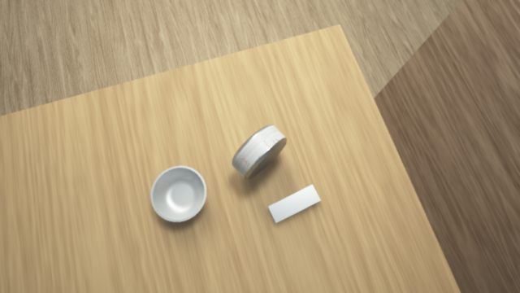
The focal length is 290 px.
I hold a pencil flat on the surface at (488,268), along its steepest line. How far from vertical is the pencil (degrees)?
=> 0
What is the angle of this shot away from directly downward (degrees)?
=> 15
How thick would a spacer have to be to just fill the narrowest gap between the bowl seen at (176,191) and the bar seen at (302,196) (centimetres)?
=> 9.4
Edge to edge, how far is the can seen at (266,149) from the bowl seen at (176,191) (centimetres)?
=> 4.8
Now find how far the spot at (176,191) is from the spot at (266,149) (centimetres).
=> 16.6
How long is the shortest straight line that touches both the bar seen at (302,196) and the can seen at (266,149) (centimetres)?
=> 4.9
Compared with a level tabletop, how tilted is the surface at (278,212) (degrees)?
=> 0
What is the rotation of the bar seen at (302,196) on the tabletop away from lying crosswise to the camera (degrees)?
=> 26
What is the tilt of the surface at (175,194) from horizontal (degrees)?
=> 0
